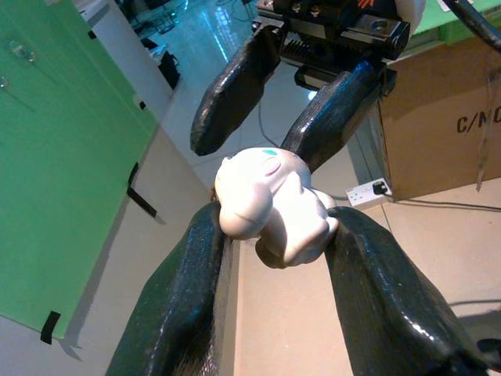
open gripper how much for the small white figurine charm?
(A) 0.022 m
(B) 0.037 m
B
